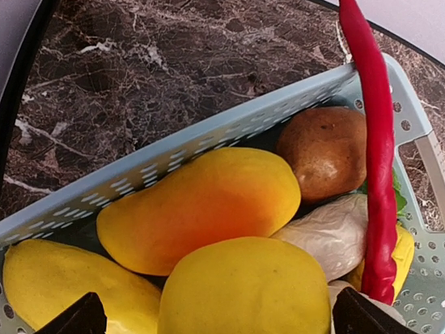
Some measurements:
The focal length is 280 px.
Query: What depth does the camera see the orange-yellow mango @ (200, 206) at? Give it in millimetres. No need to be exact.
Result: 136 mm from the camera.
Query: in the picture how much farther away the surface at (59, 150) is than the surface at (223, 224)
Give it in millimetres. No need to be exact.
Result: It's 40 mm farther away.
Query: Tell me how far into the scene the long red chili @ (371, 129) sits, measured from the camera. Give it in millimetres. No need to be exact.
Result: Approximately 136 mm.
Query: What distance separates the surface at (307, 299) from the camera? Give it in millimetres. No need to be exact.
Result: Its depth is about 88 mm.
